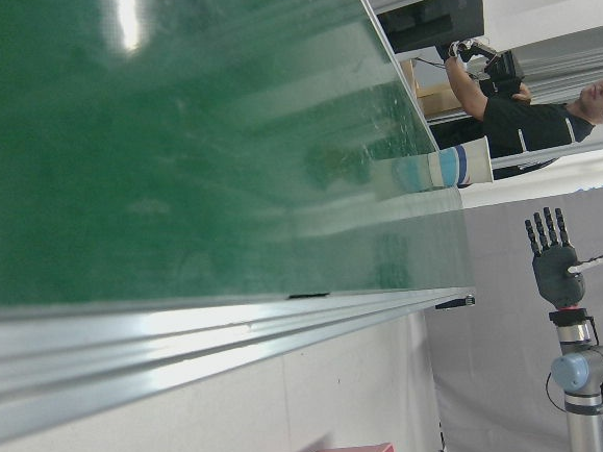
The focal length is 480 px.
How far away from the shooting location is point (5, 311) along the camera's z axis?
81 mm

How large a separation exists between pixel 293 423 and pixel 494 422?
3.995 feet

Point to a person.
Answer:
[538,108]

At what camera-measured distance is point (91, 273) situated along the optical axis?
9.6 centimetres

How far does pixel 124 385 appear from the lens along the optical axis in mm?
101

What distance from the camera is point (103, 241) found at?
0.100m

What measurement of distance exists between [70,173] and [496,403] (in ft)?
5.708

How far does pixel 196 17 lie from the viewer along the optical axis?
0.478ft

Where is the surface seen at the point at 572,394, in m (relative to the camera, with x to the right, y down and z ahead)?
(0.608, 0.378, 1.067)

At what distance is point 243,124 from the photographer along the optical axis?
0.530 feet

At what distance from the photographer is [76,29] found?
0.336 ft

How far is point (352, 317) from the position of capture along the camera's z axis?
0.805 feet

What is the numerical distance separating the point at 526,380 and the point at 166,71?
1.696 m

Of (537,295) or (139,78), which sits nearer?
(139,78)

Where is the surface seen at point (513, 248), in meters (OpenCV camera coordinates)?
(0.707, 0.074, 1.587)

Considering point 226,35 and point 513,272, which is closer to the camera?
point 226,35

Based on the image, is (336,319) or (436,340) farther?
(436,340)

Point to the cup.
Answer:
(443, 170)

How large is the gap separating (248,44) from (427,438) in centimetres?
147.2
